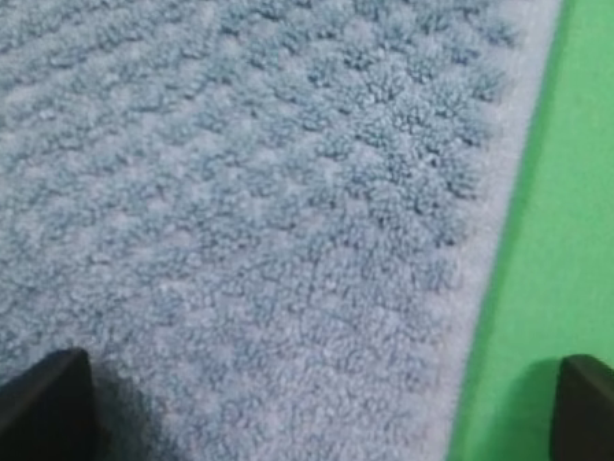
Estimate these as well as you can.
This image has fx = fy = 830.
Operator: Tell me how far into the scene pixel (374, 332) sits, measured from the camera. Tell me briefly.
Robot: Pixel (374, 332) appears at a camera distance of 12.6 cm.
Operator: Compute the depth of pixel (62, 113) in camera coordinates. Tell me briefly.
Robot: Looking through the camera, pixel (62, 113) is about 12.9 cm away.
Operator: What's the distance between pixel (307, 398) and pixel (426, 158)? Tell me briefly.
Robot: The distance of pixel (307, 398) from pixel (426, 158) is about 4.1 cm.
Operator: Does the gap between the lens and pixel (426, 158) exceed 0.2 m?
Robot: no
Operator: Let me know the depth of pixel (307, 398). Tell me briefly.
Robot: The distance from the camera to pixel (307, 398) is 12.6 cm.
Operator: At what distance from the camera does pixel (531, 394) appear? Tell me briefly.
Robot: In this image, the depth of pixel (531, 394) is roughly 12.9 cm.
